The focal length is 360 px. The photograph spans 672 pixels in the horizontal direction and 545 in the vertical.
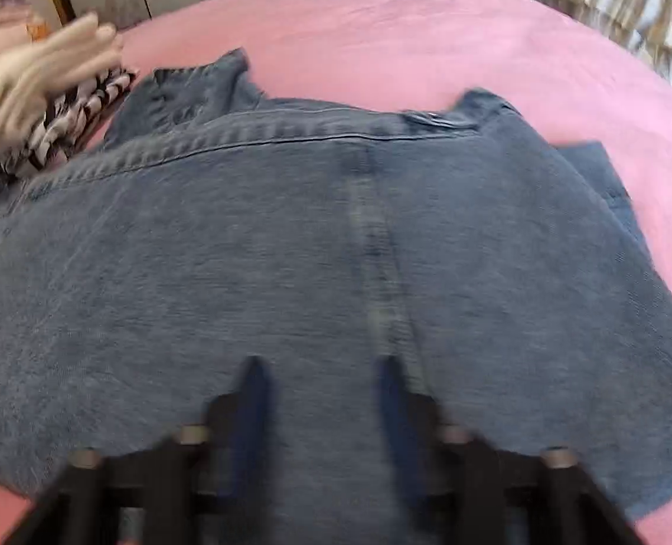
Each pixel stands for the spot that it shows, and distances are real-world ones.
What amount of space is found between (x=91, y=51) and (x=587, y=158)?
506 mm

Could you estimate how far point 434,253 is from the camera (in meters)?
0.148

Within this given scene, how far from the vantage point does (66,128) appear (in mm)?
271

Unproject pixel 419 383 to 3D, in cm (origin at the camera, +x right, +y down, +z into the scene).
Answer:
(2.8, 3.7, 11.5)

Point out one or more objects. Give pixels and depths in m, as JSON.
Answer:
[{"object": "pink bed cover", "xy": [499, 42], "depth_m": 0.324}, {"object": "blue denim garment", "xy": [263, 248], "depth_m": 0.164}]

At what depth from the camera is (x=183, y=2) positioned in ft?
4.478

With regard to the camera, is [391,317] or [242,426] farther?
[391,317]

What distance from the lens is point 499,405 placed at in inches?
4.10

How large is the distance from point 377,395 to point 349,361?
1.6cm

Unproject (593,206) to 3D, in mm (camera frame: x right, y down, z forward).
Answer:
(130, -33, 146)

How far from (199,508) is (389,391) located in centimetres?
6.1

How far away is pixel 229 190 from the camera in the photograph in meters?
0.194

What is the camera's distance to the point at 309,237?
165 millimetres

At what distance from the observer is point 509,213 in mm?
156

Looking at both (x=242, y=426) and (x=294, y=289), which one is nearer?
(x=242, y=426)

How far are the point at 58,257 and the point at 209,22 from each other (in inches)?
28.31

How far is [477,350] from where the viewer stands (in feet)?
0.388
